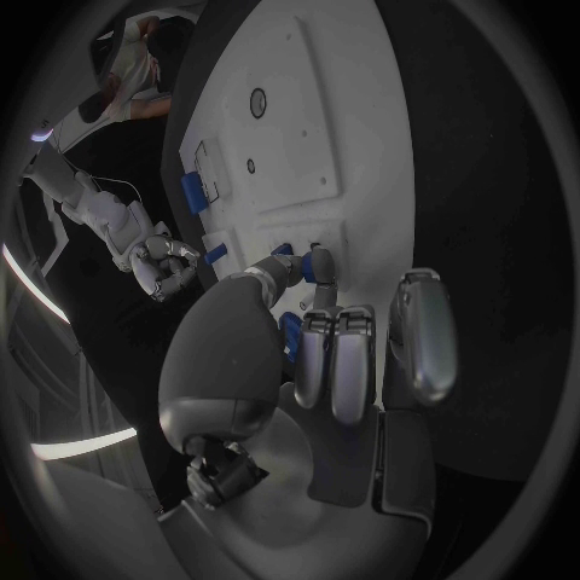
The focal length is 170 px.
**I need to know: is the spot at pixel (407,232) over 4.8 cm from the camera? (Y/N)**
Y

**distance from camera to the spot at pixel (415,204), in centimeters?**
Approx. 8.2 cm

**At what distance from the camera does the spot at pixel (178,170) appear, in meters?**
Approx. 0.346 m

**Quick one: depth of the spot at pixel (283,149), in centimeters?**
Approx. 11.5 cm

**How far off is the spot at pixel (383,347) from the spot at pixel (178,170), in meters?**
Approx. 0.553 m

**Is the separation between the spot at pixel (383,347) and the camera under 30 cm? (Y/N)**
Y

